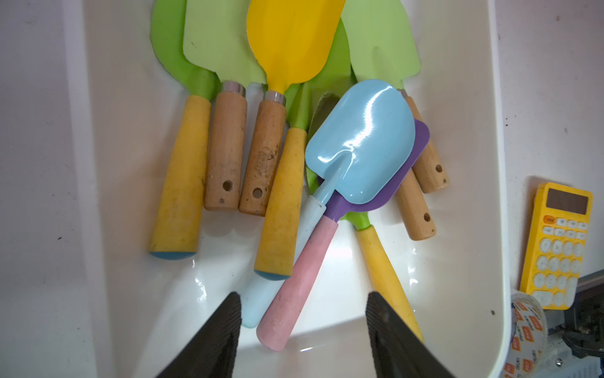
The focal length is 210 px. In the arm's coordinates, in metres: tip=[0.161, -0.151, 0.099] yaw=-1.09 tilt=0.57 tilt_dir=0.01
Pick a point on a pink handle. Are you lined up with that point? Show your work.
Pink handle: pixel (296, 284)
Spot straight below the gripper: (286, 275)
Error right in the picture ≈ 0.013 m
Error up in the picture ≈ -0.017 m
Picture right, in the arm's axes = (cos(yaw), sin(yaw)) = (cos(-1.09), sin(-1.09)) = (0.462, -0.887)
Picture up, in the arm's axes = (-sin(yaw), cos(yaw)) = (0.887, 0.462)
Move = error right · picture right + error up · picture up = 0.013 · (0.462, -0.887) + (-0.017) · (0.887, 0.462) = (-0.009, -0.019) m
Target = tip + move = (0.161, -0.151) + (-0.009, -0.019) = (0.152, -0.170) m
Distance to move = √((-0.009)² + (-0.019)²) = 0.021 m
Lined up (within 0.02 m)? 0.021 ≥ 0.02, so no
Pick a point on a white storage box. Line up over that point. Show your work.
White storage box: pixel (473, 164)
Spot straight below the gripper: (286, 275)
Error right in the picture ≈ 0.145 m
Error up in the picture ≈ 0.066 m
Picture right, in the arm's axes = (cos(yaw), sin(yaw)) = (cos(-1.09), sin(-1.09)) = (0.462, -0.887)
Picture up, in the arm's axes = (-sin(yaw), cos(yaw)) = (0.887, 0.462)
Move = error right · picture right + error up · picture up = 0.145 · (0.462, -0.887) + 0.066 · (0.887, 0.462) = (0.126, -0.098) m
Target = tip + move = (0.161, -0.151) + (0.126, -0.098) = (0.287, -0.249) m
Distance to move = √(0.126² + (-0.098)²) = 0.160 m
Already lined up (within 0.02 m)? 0.160 ≥ 0.02, so no
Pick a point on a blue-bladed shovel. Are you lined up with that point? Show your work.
Blue-bladed shovel: pixel (359, 140)
Spot straight below the gripper: (286, 275)
Error right in the picture ≈ 0.058 m
Error up in the picture ≈ 0.084 m
Picture right, in the arm's axes = (cos(yaw), sin(yaw)) = (cos(-1.09), sin(-1.09)) = (0.462, -0.887)
Picture up, in the arm's axes = (-sin(yaw), cos(yaw)) = (0.887, 0.462)
Move = error right · picture right + error up · picture up = 0.058 · (0.462, -0.887) + 0.084 · (0.887, 0.462) = (0.101, -0.013) m
Target = tip + move = (0.161, -0.151) + (0.101, -0.013) = (0.262, -0.164) m
Distance to move = √(0.101² + (-0.013)²) = 0.102 m
Lined up (within 0.02 m)? 0.102 ≥ 0.02, so no
